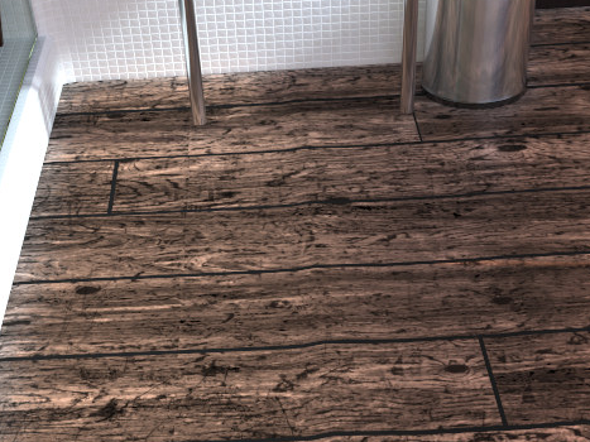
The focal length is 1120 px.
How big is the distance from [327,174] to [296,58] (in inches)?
18.8

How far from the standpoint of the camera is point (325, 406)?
1603 mm

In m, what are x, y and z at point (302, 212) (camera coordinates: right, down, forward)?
(0.01, -0.01, 2.04)

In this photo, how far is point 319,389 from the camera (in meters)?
1.63

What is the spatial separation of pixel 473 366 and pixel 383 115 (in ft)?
2.67

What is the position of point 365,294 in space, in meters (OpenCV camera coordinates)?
(0.11, 0.12, 1.82)

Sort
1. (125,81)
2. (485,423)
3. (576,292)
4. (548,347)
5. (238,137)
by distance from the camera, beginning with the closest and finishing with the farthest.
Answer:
(485,423) < (548,347) < (576,292) < (238,137) < (125,81)

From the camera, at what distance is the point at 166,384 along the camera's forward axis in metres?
1.65

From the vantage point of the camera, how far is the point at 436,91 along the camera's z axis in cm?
238

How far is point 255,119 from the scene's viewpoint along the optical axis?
2.36 meters

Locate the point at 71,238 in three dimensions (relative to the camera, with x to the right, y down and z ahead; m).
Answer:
(-0.40, 0.03, 2.00)

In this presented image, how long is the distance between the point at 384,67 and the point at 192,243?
78 cm

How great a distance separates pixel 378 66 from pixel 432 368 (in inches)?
41.2

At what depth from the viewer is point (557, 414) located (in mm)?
1574

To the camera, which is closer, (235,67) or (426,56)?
(426,56)

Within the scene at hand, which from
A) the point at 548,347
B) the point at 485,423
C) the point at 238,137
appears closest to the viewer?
the point at 485,423

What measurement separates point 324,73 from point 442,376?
1050 mm

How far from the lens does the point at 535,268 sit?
1.87 m

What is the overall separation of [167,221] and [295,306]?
13.8 inches

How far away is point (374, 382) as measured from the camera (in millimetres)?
1644

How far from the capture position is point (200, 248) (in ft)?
6.42

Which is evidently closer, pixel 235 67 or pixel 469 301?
pixel 469 301

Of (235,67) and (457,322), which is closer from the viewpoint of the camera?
(457,322)
